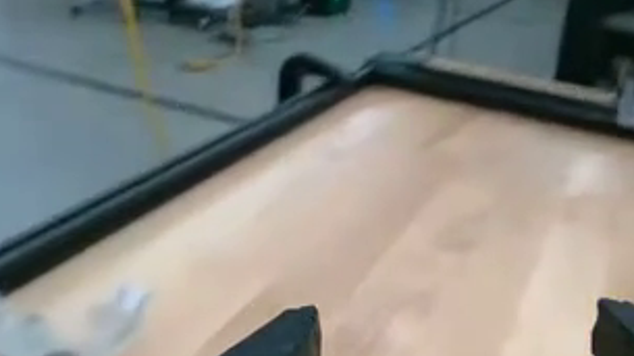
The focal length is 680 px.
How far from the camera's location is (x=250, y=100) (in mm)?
3356

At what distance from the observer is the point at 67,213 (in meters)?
0.44

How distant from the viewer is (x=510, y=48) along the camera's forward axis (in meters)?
3.82

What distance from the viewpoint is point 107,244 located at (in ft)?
1.43

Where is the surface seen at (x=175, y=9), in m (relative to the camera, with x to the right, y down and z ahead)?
(-0.935, -1.133, 4.708)

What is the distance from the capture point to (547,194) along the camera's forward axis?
1.805ft

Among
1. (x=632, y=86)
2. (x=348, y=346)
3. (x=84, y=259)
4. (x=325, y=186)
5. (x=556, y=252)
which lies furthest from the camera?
(x=632, y=86)

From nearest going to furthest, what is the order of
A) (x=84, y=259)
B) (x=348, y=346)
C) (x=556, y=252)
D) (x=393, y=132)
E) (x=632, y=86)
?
(x=348, y=346), (x=84, y=259), (x=556, y=252), (x=393, y=132), (x=632, y=86)

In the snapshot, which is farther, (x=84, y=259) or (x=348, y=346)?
(x=84, y=259)

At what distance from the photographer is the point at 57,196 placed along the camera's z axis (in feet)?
7.59

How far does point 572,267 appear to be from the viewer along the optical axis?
444mm

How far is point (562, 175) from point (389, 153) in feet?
0.52

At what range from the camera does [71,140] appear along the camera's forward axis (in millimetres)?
2758

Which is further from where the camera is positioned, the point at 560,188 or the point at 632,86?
the point at 632,86

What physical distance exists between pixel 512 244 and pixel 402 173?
0.13 meters

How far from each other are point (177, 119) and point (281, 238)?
2.67m

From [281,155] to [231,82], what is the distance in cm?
307.3

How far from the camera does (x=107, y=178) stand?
97.01 inches

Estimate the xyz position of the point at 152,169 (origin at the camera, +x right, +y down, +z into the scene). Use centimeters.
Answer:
(-11.9, -0.6, 51.2)

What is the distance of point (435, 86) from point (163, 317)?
494 mm

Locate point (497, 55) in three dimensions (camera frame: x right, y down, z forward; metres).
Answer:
(1.001, -0.674, 3.640)

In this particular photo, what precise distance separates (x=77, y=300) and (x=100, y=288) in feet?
0.05

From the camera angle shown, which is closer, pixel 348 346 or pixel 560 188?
pixel 348 346
